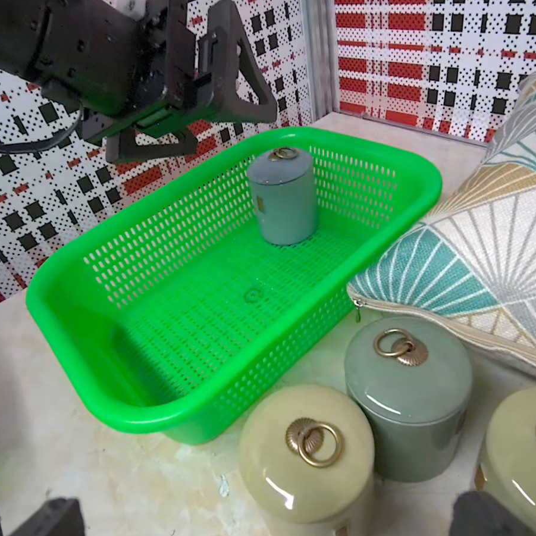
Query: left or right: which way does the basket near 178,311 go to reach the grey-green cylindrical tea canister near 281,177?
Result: Right
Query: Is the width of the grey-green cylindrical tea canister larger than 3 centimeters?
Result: Yes
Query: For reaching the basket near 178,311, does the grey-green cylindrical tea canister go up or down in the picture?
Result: Down
